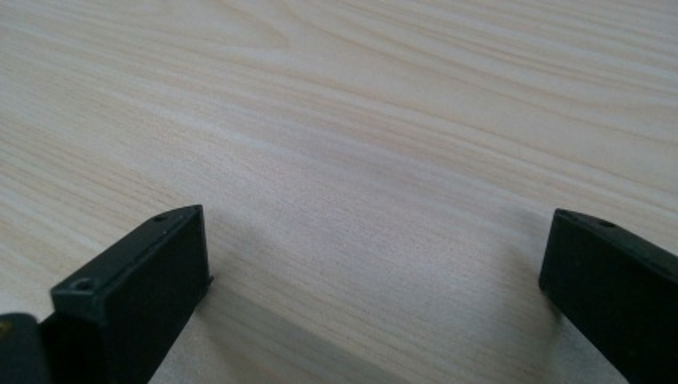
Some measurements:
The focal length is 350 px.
Which is the more distant of pixel (186, 274) and pixel (414, 40)? Answer in JSON.
=> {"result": "pixel (414, 40)"}
Answer this for the image: pixel (336, 178) closer to the camera than pixel (208, 351)? Answer in JSON.
=> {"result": false}
How big is the depth gap between pixel (645, 79) and pixel (283, 359) in centimeters? Answer in JSON.
=> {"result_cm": 4.0}
What's the depth of pixel (406, 106) in this frame in centimeters? Answer in JSON.
=> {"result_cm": 12.5}
